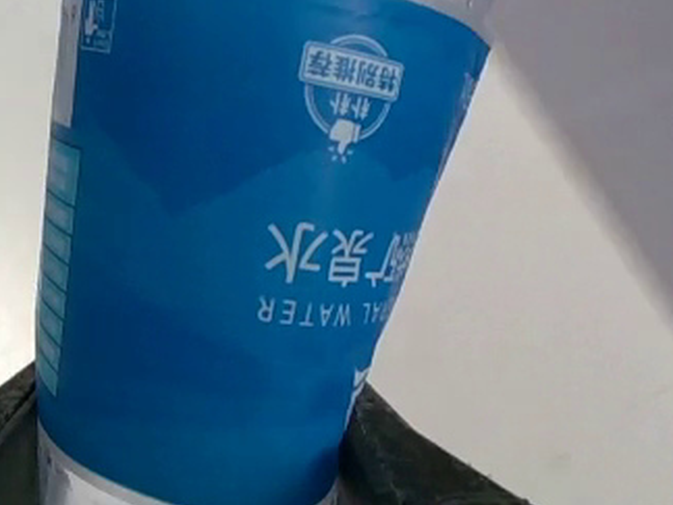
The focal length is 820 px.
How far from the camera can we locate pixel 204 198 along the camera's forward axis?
0.291 feet

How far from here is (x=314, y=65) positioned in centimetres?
8.6

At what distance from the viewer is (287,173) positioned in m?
0.09

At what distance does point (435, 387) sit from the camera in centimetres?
53.0

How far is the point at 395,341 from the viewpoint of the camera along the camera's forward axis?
1.702ft

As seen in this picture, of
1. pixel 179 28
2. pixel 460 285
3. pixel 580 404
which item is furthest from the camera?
pixel 580 404

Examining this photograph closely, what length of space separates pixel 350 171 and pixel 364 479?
3.6cm

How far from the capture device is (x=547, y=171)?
623 mm

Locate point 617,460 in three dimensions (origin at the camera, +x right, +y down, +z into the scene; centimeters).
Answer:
(20.2, 15.1, 61.4)

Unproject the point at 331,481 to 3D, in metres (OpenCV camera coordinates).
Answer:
(-0.001, 0.032, 0.115)

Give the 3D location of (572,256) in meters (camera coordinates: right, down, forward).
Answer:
(0.169, 0.004, 0.623)

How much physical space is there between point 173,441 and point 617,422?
22.73 inches

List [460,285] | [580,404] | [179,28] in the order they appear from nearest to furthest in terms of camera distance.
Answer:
[179,28]
[460,285]
[580,404]

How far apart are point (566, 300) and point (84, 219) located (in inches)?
21.81

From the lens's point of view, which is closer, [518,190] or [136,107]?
[136,107]

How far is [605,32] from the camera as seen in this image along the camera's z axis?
21.50 inches

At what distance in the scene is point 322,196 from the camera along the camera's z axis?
0.09m

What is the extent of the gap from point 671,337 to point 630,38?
25.1 centimetres

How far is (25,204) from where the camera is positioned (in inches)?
15.73

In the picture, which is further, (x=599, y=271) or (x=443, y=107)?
(x=599, y=271)

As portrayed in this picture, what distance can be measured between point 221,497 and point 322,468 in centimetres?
1.6

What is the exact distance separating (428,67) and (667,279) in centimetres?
59.8
